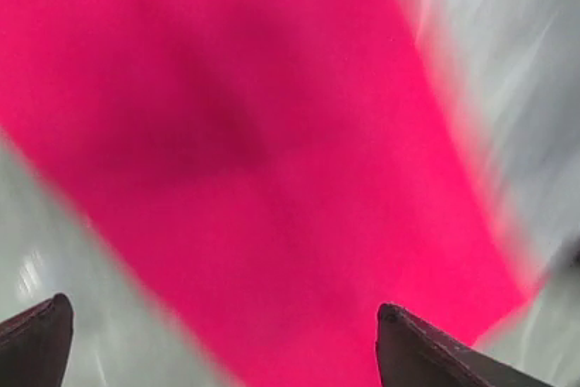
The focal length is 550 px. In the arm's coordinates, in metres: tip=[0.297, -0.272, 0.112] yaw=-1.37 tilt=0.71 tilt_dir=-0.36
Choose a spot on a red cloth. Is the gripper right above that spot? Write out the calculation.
Red cloth: at (206, 71)
Where the gripper would land: (134, 223)
Gap right in the image: about 0.035 m
Gap up in the image: about 0.063 m
Image right, in the arm's axes = (cos(yaw), sin(yaw)) = (cos(-1.37), sin(-1.37)) = (0.199, -0.980)
Image up, in the arm's axes = (-sin(yaw), cos(yaw)) = (0.980, 0.199)
Move = gap right * image right + gap up * image up = 0.035 * (0.199, -0.980) + 0.063 * (0.980, 0.199) = (0.069, -0.022) m
New position = tip + move = (0.297, -0.272) + (0.069, -0.022) = (0.366, -0.294) m
Length of the move = sqrt(0.069^2 + (-0.022)^2) = 0.072 m
Lined up (within 0.02 m)? 0.072 >= 0.02, so no
